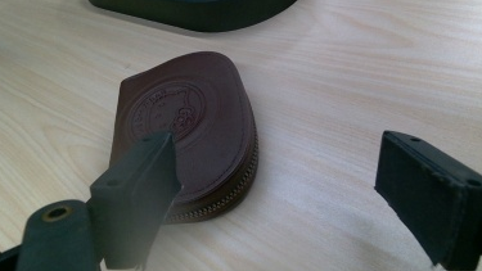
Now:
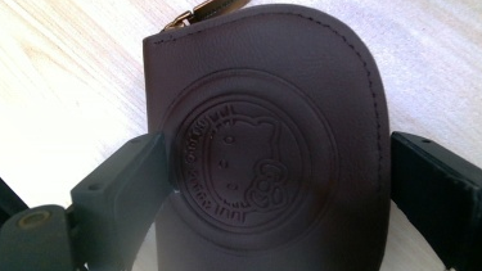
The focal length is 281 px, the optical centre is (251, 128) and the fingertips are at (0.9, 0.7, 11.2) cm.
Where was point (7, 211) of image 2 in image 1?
out of view
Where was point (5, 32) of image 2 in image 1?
[33, 122]
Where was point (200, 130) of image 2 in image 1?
[145, 106]
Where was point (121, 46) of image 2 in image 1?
[106, 110]
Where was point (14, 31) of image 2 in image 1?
[40, 120]
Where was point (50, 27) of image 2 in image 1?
[64, 112]
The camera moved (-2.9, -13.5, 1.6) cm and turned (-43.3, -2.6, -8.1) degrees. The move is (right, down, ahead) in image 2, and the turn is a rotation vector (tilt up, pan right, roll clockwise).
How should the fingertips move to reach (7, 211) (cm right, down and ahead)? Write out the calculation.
Match in image 1: out of view, so can't triangulate
Depth ≈ 21.1 cm
Right of the camera ≈ -18.6 cm
Down from the camera ≈ 6.3 cm
Offset = (right, down, depth) − fingertips = (-18.6, 6.3, 21.1) − (0.9, 0.7, 11.2) = (-19.5, 5.6, 9.9) cm
If I closed now, would that point be between the fingertips? no
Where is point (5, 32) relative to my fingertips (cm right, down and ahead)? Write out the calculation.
Match in image 1: (33, 122)
Lens distortion: small
With the camera's turn undone = (33, 122) rotated by (43.3, 2.6, 8.1) degrees = (-17, -194)
Disparity in y = -194 − 32 = -226 px
Pixels from centre = -194 − 128 = -322 px
Depth = (focal length × move down − pixels from centre × move ahead) / disparity = (281 × (-13.5) − (-322) × 1.6) / (-226) = (-3793.5 − (-515.2)) / (-226) = -3278.3 / (-226) = 14.5 cm
Right of the camera = (x − centre x) × depth / focal length = (5 − 251) × 14.5 / 281 = -12.7 cm
Down from the camera = (y − centre y) × depth / focal length = (32 − 128) × 14.5 / 281 = -5.0 cm
Offset = (right, down, depth) − fingertips = (-12.7, -5.0, 14.5) − (0.9, 0.7, 11.2) = (-13.6, -5.7, 3.3) cm
If I closed now, would that point be between the fingertips? no
